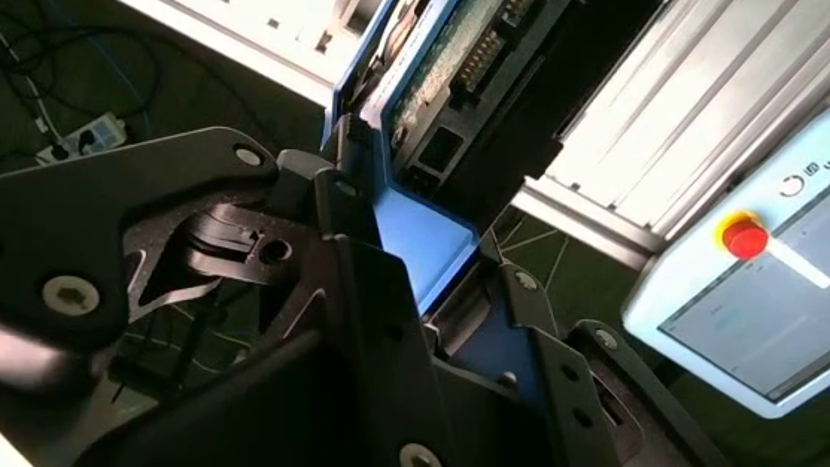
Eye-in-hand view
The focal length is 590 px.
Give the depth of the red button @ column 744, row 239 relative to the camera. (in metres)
about 0.452m
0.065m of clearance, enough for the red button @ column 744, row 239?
yes
